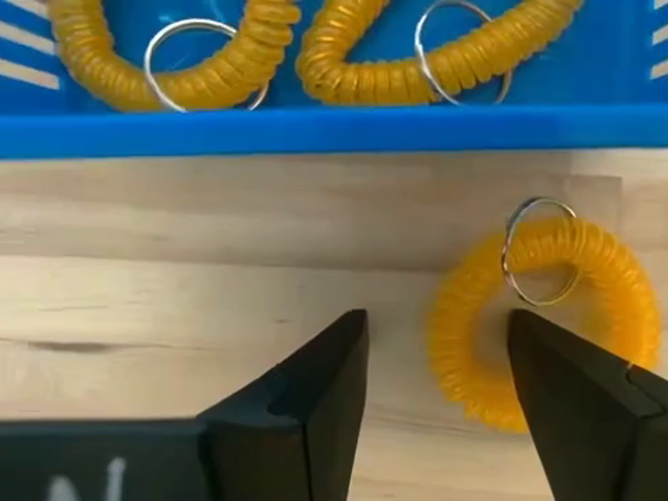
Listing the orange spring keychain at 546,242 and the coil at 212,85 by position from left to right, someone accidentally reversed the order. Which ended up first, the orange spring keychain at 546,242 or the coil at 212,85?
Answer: the orange spring keychain
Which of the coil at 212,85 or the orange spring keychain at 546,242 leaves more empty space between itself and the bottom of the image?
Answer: the coil
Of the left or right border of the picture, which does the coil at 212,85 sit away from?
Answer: right
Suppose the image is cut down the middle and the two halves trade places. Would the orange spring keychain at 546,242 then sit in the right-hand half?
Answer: no
